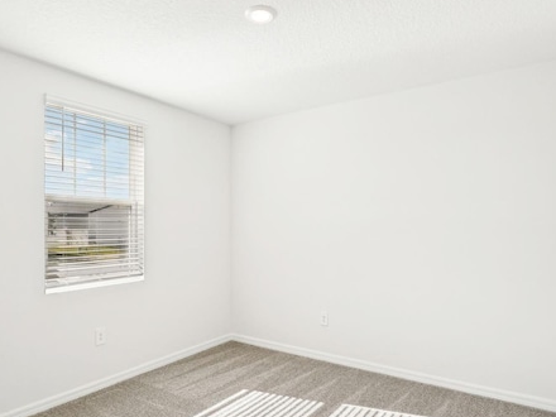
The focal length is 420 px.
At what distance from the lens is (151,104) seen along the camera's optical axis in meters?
3.58

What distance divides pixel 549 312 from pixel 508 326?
0.27 m

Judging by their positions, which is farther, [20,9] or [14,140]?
[14,140]

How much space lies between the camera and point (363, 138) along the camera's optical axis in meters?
3.57

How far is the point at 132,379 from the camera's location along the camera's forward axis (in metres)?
3.24

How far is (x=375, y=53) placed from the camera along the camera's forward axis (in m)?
2.68

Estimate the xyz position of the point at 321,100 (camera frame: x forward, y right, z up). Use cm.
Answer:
(364, 37, 93)

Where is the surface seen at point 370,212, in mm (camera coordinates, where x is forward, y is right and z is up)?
(3511, 778, -39)

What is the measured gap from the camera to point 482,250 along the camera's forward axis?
3.00 metres

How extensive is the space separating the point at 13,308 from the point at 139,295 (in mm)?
988

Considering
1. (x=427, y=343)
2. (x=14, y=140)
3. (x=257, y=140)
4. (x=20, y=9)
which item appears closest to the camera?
(x=20, y=9)

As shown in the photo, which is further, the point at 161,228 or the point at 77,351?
the point at 161,228

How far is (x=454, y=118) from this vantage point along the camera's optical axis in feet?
10.3

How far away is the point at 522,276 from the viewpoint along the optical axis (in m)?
2.84

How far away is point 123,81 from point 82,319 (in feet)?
5.86

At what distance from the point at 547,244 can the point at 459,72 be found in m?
1.31

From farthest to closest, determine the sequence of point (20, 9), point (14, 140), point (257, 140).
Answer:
point (257, 140)
point (14, 140)
point (20, 9)

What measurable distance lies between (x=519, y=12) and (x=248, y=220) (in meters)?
2.84

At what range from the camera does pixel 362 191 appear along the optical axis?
11.7 feet

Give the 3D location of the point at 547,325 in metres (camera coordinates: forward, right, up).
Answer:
(2.75, 1.77, -0.77)

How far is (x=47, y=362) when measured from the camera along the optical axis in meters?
2.74

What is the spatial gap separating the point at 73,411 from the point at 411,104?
130 inches

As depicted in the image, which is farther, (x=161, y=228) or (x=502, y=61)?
(x=161, y=228)
